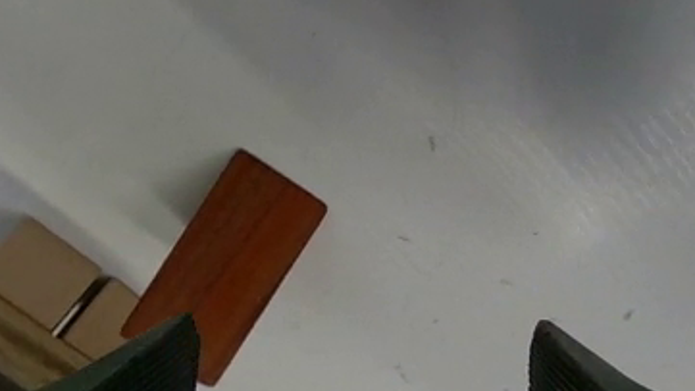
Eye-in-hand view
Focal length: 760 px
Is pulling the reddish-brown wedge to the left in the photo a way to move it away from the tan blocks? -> no
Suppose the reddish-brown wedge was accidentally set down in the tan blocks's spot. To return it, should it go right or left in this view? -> right
